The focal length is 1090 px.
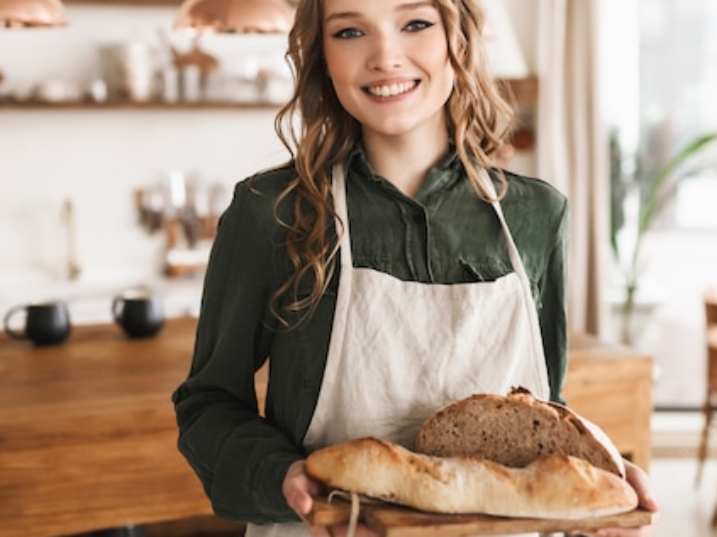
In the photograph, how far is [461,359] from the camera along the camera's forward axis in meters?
1.40

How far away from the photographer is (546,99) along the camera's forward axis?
5036mm

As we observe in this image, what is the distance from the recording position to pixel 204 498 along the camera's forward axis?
242 centimetres

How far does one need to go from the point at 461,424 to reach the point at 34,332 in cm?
182

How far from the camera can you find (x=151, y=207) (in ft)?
16.3

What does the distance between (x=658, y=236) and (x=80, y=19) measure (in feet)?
9.48

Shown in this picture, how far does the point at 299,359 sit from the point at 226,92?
3656mm

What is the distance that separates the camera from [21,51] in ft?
15.7

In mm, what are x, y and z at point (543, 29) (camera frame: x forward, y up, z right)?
(4994, 1100, 850)

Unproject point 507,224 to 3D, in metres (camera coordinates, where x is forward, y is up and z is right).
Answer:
(1.48, 0.06, 0.20)

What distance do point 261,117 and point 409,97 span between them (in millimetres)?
3857

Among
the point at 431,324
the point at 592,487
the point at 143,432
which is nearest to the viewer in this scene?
the point at 592,487

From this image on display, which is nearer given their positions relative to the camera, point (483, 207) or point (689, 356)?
point (483, 207)

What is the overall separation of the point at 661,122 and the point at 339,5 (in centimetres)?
416

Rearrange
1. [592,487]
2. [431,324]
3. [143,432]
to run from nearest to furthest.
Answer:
[592,487] < [431,324] < [143,432]

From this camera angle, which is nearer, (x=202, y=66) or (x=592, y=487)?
(x=592, y=487)

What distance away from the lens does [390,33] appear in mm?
1324

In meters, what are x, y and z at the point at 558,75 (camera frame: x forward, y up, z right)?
(5.01, 0.89, 0.92)

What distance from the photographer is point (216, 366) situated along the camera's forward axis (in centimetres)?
142

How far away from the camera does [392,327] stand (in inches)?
54.8

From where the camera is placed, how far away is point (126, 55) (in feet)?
15.6

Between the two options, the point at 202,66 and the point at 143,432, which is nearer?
the point at 143,432

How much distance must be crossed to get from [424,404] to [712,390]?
3.10 meters
